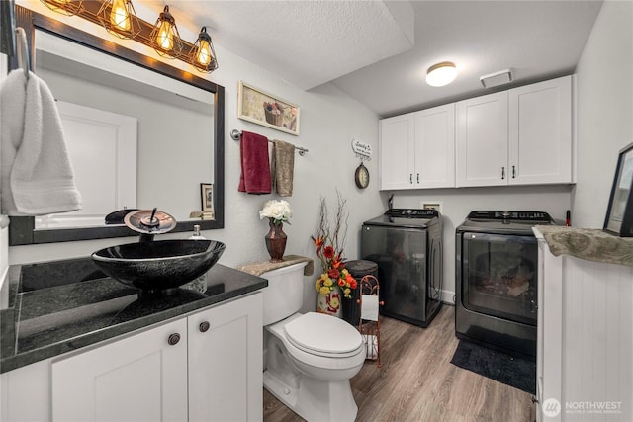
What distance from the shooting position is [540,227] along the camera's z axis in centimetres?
134

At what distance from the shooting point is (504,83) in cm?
229

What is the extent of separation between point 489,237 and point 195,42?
2.57m

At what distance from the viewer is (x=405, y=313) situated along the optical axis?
250cm

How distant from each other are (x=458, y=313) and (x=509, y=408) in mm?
789

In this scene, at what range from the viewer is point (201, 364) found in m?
0.91

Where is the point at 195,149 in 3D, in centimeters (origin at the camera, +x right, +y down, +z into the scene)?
(-71, -36, 147)

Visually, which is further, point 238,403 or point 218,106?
point 218,106

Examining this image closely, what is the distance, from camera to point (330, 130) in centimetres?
242

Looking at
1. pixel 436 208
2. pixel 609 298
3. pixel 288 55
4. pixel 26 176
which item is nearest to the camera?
pixel 26 176

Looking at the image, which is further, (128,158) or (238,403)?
(128,158)

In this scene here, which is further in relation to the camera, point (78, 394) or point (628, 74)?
point (628, 74)

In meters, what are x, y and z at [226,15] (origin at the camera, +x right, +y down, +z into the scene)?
(-0.48, -1.04, 1.33)

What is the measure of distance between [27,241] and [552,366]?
6.88ft

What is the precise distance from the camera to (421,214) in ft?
9.59

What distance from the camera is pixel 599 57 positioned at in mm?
1458

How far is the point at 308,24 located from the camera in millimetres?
1375

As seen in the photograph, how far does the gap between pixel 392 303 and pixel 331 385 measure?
1.36 metres

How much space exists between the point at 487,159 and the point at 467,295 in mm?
1317

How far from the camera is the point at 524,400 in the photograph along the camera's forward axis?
156 cm

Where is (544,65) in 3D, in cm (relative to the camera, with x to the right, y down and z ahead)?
(185, -118, 204)

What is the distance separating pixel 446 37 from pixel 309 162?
1310 millimetres

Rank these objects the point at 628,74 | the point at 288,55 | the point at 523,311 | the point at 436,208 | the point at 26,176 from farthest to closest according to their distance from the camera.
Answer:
the point at 436,208
the point at 523,311
the point at 288,55
the point at 628,74
the point at 26,176
